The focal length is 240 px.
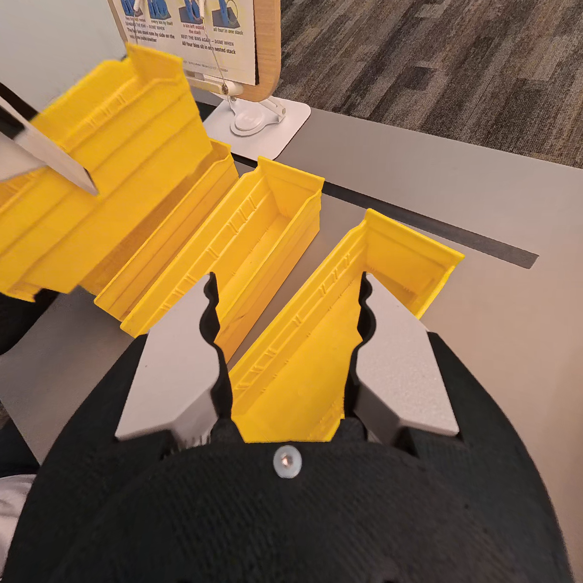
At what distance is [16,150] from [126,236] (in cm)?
12.1

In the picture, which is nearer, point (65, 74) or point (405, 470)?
point (405, 470)

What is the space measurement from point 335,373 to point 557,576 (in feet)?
0.903

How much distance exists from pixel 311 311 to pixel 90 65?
10.895ft

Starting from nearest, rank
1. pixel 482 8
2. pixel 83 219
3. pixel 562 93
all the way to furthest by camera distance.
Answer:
pixel 83 219, pixel 562 93, pixel 482 8

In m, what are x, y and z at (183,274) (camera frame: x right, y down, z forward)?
(-0.140, -0.021, 0.317)

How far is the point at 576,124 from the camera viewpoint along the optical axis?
114.4cm

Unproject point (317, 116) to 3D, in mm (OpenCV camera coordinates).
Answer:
(51, -350, 489)

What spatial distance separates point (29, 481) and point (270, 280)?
54.9 cm

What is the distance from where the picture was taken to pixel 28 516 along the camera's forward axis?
0.151 feet

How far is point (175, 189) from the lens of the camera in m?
0.334

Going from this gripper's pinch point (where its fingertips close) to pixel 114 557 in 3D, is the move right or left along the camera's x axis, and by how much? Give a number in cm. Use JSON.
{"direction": "left", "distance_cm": 2.6}

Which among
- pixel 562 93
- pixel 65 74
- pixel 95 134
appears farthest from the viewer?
pixel 65 74

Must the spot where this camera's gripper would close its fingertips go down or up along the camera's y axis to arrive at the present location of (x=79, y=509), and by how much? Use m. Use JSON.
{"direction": "down", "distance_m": 0.055}

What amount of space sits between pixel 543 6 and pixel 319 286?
2.567m

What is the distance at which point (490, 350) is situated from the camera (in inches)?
11.27

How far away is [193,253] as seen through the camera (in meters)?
0.315

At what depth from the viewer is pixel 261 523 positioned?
42mm

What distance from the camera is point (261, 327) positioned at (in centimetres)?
35.4

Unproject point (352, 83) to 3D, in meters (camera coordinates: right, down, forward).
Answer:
(0.398, -1.352, 1.589)

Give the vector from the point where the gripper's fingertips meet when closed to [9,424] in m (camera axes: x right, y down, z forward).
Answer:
(-0.602, 0.298, 0.371)

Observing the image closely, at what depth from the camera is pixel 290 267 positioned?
35.5 centimetres

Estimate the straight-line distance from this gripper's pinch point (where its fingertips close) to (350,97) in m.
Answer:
1.887

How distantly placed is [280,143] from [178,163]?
24.4cm

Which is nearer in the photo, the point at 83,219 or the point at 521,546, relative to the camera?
the point at 521,546

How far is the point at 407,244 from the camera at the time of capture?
263 millimetres
